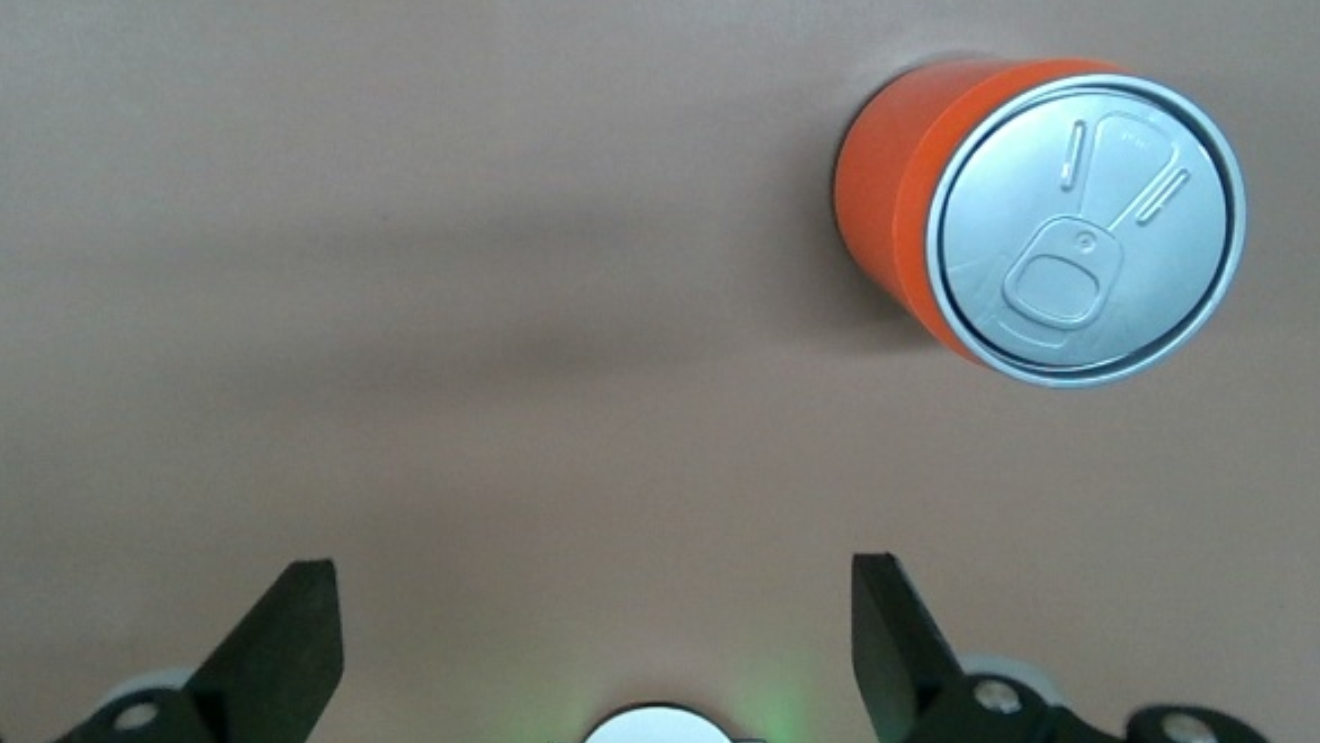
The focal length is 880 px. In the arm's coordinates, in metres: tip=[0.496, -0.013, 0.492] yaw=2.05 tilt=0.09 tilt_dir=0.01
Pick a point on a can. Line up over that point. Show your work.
Can: pixel (1046, 208)
Going straight down, the gripper lands at: (659, 202)
Gap right in the image ≈ 0.205 m
Gap up in the image ≈ 0.023 m
Image right, in the arm's axes = (cos(yaw), sin(yaw)) = (cos(2.05), sin(2.05)) = (-0.461, 0.887)
Image up, in the arm's axes = (-sin(yaw), cos(yaw)) = (-0.887, -0.461)
Move = gap right × image right + gap up × image up = 0.205 × (-0.461, 0.887) + 0.023 × (-0.887, -0.461) = (-0.115, 0.171) m
New position = tip + move = (0.496, -0.013) + (-0.115, 0.171) = (0.381, 0.158) m
Distance to move = √((-0.115)² + 0.171²) = 0.206 m
Already lined up (within 0.02 m)? 0.206 ≥ 0.02, so no
